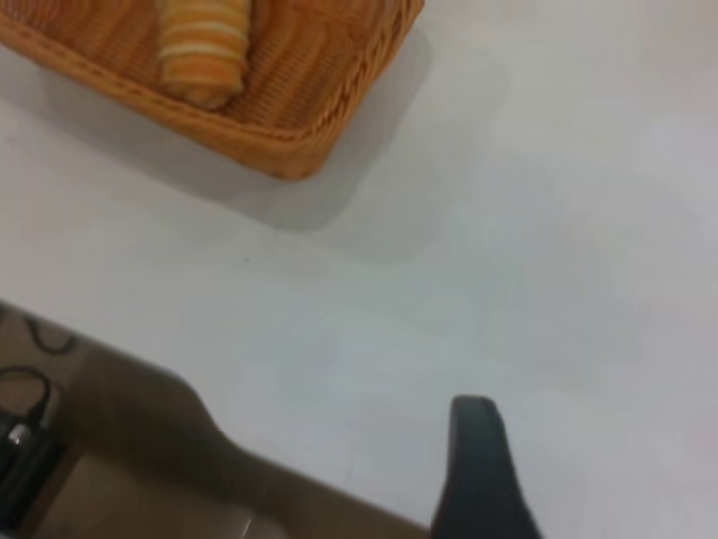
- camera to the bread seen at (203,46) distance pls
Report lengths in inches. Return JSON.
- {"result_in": 17.3}
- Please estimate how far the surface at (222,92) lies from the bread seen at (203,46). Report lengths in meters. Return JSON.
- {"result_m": 0.030}
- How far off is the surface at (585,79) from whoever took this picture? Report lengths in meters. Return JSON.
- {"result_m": 0.521}
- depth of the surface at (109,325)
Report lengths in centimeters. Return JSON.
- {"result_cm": 42.7}
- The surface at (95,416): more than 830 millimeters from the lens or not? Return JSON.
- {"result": true}
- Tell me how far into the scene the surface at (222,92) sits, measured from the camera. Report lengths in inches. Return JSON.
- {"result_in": 17.8}
